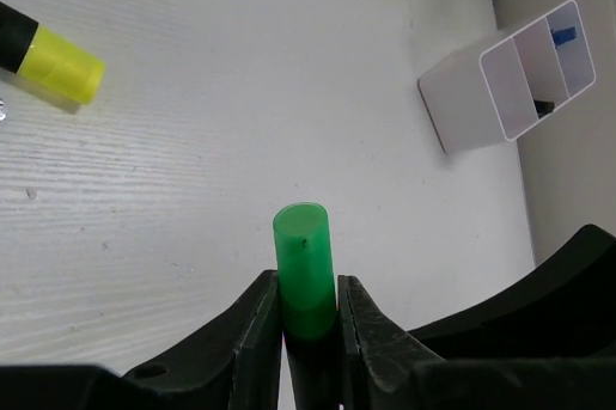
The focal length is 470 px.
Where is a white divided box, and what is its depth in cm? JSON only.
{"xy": [483, 90], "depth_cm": 45.8}
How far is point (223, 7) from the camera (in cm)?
31.2
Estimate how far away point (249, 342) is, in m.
0.10
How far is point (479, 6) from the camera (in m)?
0.66
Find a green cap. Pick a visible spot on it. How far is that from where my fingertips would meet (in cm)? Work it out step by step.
Where the fingertips would meet: at (310, 282), depth ≈ 14.9 cm
Green cap: at (299, 225), depth ≈ 12.4 cm
Forward = object depth - fingertip depth = 12.4 - 14.9 = -2.5 cm
Right of the fingertips ≈ -0.2 cm
Down from the fingertips ≈ -1.8 cm
Distance = √(forward² + right² + down²) = √((-2.5)² + (-0.2)² + (-1.8)²) = 3.1 cm
